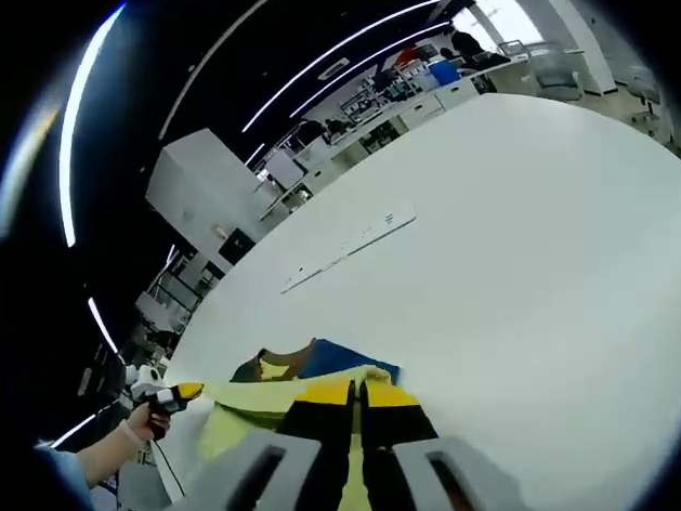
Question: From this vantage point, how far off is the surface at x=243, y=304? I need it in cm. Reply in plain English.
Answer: Maybe 58.8 centimeters.

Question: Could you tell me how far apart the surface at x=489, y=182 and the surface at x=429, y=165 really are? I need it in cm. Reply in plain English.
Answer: approx 18.1 centimeters

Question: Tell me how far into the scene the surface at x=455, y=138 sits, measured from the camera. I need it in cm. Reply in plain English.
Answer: That's 41.4 centimeters.

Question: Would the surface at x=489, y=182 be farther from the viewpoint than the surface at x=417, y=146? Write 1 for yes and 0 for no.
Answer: 0

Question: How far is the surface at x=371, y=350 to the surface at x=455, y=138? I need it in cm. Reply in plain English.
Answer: 47.4 centimeters

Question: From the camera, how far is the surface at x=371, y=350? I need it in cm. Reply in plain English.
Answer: 19.2 centimeters from the camera.

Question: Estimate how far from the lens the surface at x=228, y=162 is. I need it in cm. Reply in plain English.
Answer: About 278.9 centimeters from the camera.

